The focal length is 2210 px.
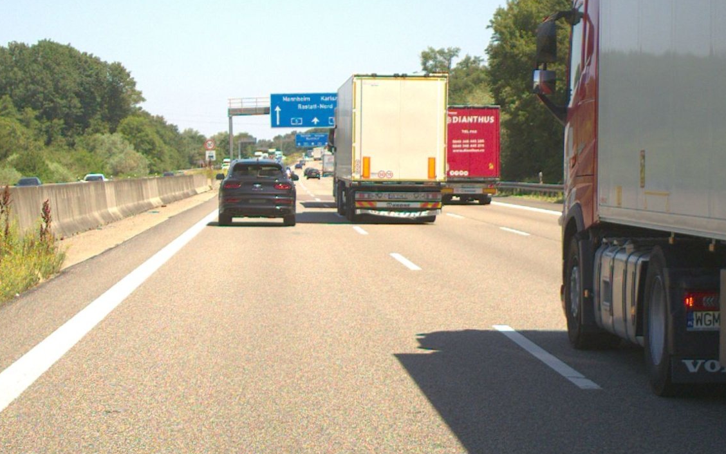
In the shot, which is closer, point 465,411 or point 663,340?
point 465,411

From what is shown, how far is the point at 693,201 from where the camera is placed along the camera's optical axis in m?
13.7

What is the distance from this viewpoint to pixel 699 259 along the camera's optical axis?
14554mm

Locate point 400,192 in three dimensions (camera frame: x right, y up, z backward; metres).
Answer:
(0.98, 0.90, -58.43)

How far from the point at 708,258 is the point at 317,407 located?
2579 mm

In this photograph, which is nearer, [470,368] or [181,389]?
[181,389]

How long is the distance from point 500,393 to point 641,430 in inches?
80.4

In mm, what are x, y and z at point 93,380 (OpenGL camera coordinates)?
(-1865, -1051, -15206)

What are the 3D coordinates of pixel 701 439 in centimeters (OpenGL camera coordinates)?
(187, -116, -1227)

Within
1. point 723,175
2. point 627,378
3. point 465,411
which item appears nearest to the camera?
point 723,175

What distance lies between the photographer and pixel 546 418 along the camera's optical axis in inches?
518

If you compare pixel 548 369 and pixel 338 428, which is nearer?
pixel 338 428

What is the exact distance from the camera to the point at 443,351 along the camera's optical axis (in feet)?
58.3

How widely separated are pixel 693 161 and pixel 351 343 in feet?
18.3

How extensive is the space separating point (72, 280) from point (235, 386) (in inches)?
510

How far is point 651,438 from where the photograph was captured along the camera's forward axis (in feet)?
40.4

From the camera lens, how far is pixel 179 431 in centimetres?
1243

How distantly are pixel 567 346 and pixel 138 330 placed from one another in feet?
12.6

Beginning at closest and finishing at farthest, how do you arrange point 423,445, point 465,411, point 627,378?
point 423,445
point 465,411
point 627,378

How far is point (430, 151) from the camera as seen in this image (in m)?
58.1

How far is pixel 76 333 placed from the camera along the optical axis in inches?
760

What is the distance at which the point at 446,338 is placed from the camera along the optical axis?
19105 mm

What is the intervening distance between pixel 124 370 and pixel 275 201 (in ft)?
126
